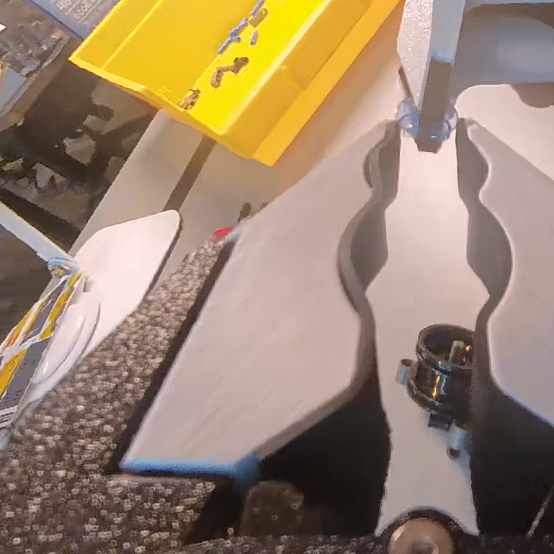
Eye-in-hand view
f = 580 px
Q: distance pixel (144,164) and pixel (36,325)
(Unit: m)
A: 0.174 metres
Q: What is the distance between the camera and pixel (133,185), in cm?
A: 61.7 centimetres
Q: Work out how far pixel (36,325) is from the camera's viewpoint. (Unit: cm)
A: 56.9 centimetres
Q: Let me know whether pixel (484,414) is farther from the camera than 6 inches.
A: no
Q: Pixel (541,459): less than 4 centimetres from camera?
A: no
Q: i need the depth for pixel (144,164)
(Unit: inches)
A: 24.9 inches
